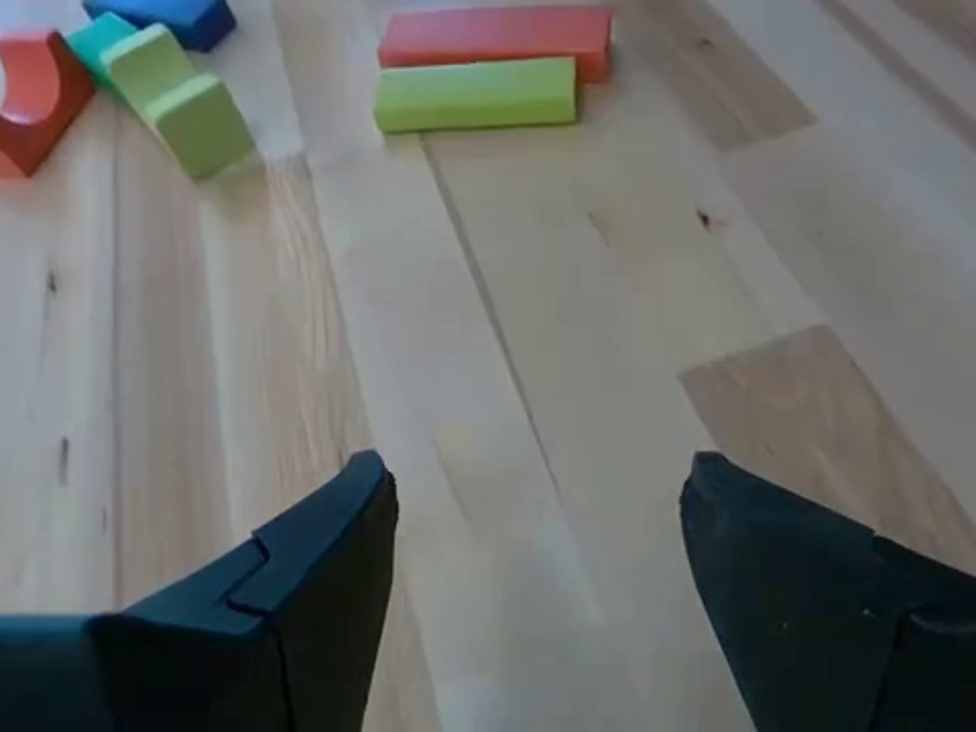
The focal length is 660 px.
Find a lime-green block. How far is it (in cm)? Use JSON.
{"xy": [503, 92], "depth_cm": 24.0}
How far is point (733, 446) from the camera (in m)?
0.172
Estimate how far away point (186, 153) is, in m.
0.249
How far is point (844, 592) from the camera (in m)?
0.064
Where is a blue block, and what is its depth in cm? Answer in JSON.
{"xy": [196, 33], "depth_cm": 29.6}
